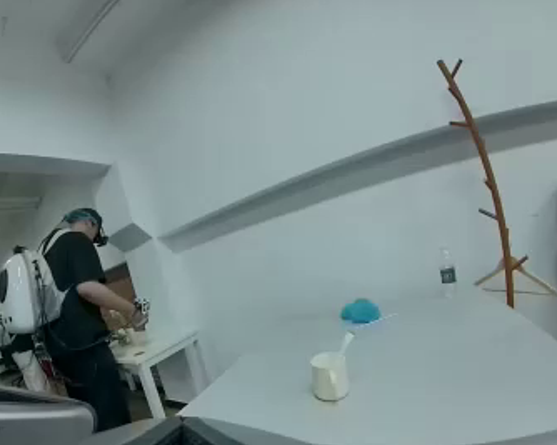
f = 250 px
### Not the pixel distance, the real one: how far is pixel <284, 102> from pixel <90, 264>?
Approximately 4.5 feet.

### What depth would a depth sensor at the camera report for pixel <324, 327>?
Approximately 3.5 feet.

### how much behind pixel <90, 264> is pixel <189, 260>
Approximately 2.5 feet.

### Pixel <189, 260> and pixel <174, 334>: distance?
Approximately 1.9 feet.

### What depth does the camera see pixel <174, 334> at?
Approximately 4.7 feet.

